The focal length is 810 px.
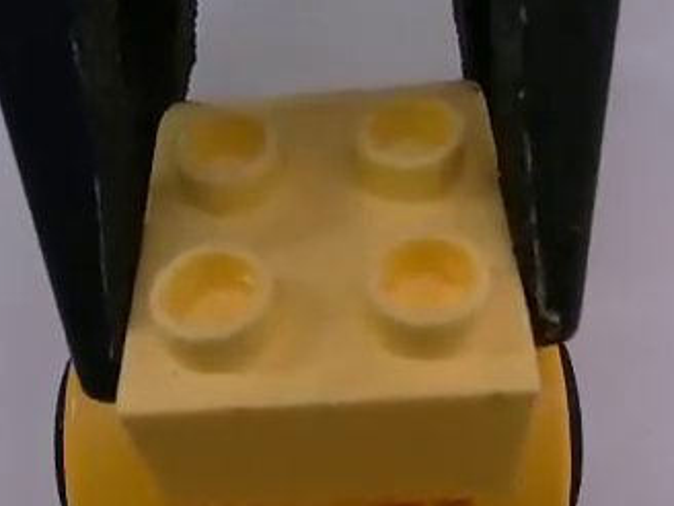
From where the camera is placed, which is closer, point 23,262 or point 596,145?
point 596,145

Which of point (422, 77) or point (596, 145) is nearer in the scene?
point (596, 145)

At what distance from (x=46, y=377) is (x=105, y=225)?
0.233ft

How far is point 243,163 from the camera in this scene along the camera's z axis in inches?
2.99

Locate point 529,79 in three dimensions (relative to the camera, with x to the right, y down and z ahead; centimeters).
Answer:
(1.5, -1.3, 6.5)

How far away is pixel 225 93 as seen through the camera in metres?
0.171

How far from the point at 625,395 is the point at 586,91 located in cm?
7.2

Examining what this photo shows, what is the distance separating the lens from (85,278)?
67mm

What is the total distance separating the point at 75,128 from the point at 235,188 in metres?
0.015

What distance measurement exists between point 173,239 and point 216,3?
0.131 metres

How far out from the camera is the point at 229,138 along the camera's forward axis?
0.078 meters

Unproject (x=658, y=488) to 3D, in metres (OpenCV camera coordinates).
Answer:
(0.046, 0.034, 0.113)

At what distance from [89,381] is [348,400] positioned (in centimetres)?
2.4

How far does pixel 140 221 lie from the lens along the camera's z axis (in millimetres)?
74

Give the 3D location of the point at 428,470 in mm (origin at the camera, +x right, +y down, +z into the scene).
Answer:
(8, 19, 70)

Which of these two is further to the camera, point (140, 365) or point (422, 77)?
point (422, 77)

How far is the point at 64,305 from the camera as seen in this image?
0.224 feet

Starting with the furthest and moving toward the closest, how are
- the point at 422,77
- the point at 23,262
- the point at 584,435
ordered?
1. the point at 422,77
2. the point at 23,262
3. the point at 584,435

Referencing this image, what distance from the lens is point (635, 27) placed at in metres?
0.181

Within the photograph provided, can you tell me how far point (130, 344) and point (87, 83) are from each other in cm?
2.1

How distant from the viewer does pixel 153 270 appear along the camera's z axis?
2.80 inches

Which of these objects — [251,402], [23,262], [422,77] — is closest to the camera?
[251,402]

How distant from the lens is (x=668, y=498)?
11.2 centimetres
